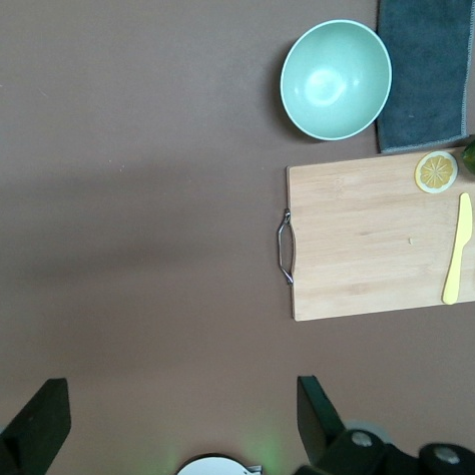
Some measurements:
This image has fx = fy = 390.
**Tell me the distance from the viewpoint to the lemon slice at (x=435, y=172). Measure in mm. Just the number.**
532

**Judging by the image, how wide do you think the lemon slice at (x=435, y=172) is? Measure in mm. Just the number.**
59

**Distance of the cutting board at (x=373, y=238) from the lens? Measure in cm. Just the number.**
56.0

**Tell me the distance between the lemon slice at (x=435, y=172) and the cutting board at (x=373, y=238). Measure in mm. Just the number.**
120

